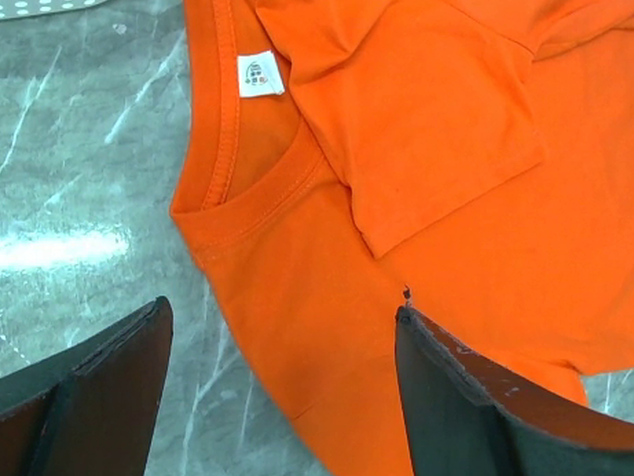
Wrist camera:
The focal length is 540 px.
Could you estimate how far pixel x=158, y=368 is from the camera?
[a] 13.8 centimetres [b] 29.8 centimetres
[a] 13.8 centimetres
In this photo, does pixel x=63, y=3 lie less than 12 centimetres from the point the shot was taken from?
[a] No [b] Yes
[a] No
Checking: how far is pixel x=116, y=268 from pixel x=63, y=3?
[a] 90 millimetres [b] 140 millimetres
[b] 140 millimetres
